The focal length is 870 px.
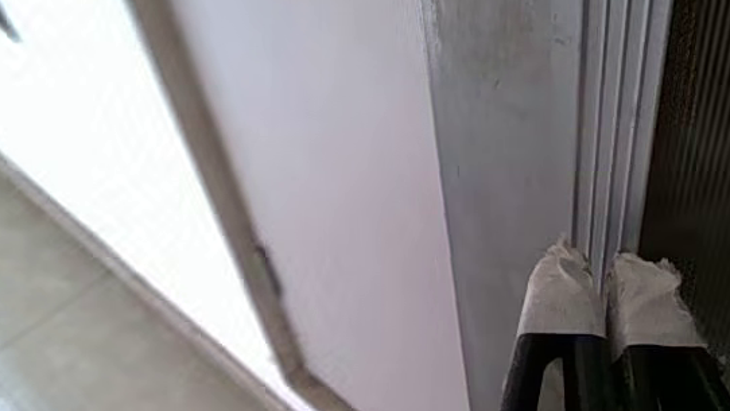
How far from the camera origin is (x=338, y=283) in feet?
3.299

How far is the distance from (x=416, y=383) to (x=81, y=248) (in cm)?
107.7

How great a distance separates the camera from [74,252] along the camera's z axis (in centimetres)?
190.5

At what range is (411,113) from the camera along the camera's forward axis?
66.6 cm

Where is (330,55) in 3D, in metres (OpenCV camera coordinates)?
(-0.023, -0.114, 0.710)

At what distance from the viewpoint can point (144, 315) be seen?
175.5 cm

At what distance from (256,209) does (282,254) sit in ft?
0.211

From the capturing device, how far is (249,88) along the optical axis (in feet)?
2.854

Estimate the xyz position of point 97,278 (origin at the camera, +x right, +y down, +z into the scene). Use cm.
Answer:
(-51.9, 15.1, 184.4)

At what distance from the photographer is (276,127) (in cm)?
87.2

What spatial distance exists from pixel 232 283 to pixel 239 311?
0.085 meters

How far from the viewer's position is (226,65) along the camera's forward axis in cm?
87.4

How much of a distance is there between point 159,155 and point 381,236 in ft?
1.224

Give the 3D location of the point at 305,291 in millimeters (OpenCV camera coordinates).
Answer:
(-71, 110, 1121)

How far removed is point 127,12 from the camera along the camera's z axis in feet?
2.981

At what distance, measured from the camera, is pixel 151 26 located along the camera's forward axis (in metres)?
0.928
